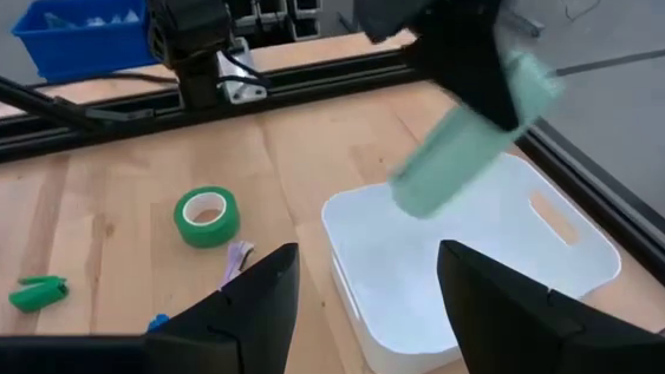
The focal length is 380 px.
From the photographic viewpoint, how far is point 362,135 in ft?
1.637

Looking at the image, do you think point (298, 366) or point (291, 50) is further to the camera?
point (291, 50)

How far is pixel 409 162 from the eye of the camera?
10.26 inches

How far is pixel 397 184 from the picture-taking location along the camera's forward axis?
0.261 meters

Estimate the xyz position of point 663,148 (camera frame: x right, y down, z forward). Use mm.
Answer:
(1598, -189, 1840)

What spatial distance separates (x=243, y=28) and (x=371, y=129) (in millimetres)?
1725

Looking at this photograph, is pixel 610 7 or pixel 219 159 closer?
pixel 219 159

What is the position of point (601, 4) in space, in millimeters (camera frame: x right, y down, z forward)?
(2121, -1443, 3011)

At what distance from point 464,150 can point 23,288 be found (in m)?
0.374

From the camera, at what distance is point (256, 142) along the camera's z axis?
488 mm

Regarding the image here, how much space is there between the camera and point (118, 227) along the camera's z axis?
1.286 feet

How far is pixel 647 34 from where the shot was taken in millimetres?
2652

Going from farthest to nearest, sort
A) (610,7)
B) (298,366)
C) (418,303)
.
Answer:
(610,7) → (418,303) → (298,366)

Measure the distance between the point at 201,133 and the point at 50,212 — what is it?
188mm

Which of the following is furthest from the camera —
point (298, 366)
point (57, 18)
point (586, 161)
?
point (57, 18)

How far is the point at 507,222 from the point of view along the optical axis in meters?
0.347

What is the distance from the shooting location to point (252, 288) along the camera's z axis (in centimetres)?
7.5

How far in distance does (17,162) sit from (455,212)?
1.678 feet

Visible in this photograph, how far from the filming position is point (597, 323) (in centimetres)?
6.1

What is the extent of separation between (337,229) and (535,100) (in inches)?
6.71

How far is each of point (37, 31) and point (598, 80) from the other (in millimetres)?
2953

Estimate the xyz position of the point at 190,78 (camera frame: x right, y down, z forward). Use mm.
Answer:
(-176, -135, 476)
